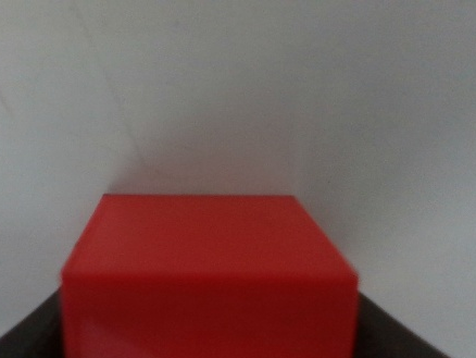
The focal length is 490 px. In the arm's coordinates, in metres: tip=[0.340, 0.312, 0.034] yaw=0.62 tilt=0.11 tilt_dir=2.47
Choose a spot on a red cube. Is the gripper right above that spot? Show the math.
Red cube: at (208, 284)
Going straight down, the gripper lands at: (202, 289)
Error right in the image ≈ 0.000 m
Error up in the image ≈ 0.024 m
Image right, in the arm's axes = (cos(yaw), sin(yaw)) = (cos(0.62), sin(0.62)) = (0.814, 0.581)
Image up, in the arm's axes = (-sin(yaw), cos(yaw)) = (-0.581, 0.814)
Move = error right * image right + error up * image up = 0.000 * (0.814, 0.581) + 0.024 * (-0.581, 0.814) = (-0.014, 0.020) m
New position = tip + move = (0.340, 0.312) + (-0.014, 0.020) = (0.326, 0.332) m
Distance to move = sqrt((-0.014)^2 + 0.020^2) = 0.024 m
Lined up (within 0.02 m)? 0.024 >= 0.02, so no
